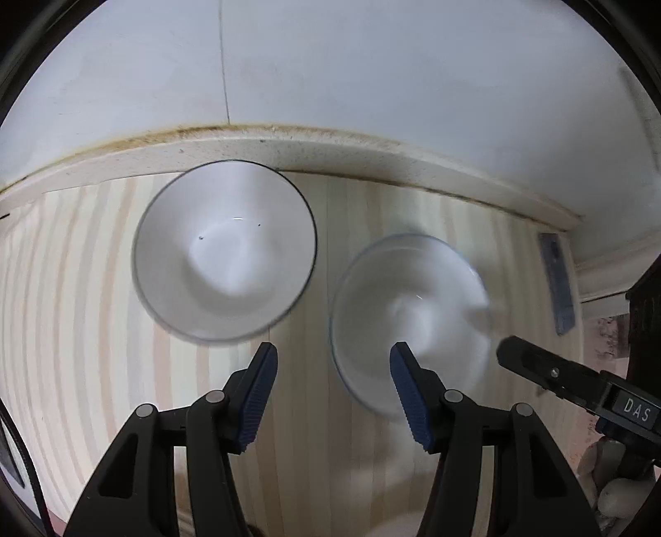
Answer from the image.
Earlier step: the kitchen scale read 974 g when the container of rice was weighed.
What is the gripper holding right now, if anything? The gripper isn't holding anything; its jaws are open and empty.
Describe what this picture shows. A wrist-style camera looks down past open black gripper jaws with dark blue pads at white bowls on a pale striped surface beside a white wall.
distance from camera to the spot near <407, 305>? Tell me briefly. The spot near <407, 305> sits about 197 millimeters away.
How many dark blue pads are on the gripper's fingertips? There are two dark blue pads, one on each fingertip.
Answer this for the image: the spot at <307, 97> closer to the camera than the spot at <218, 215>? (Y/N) Y.
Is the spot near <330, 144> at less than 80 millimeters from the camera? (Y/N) N.
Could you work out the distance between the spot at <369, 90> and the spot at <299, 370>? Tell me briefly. Around 209 millimeters.
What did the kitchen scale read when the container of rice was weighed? The scale read 974 g.
